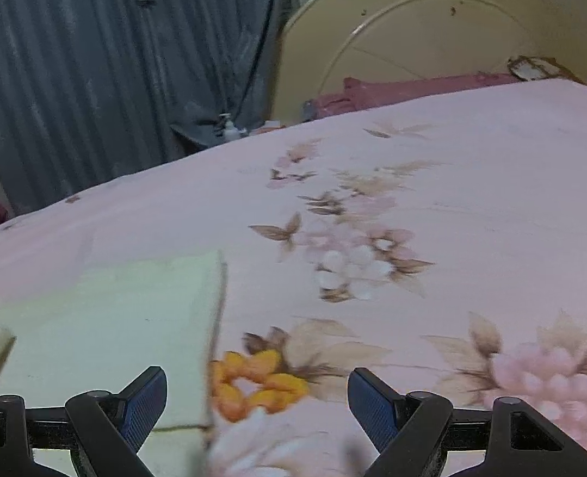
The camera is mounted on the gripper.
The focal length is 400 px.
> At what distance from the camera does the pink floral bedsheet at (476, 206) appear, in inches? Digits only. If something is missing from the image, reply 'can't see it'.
13.5
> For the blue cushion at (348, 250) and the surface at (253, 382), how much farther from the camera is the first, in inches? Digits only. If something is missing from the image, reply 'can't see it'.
can't see it
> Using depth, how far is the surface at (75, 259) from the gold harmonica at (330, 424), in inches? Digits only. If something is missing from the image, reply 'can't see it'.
can't see it
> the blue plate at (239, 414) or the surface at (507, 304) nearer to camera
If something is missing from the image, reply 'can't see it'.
can't see it
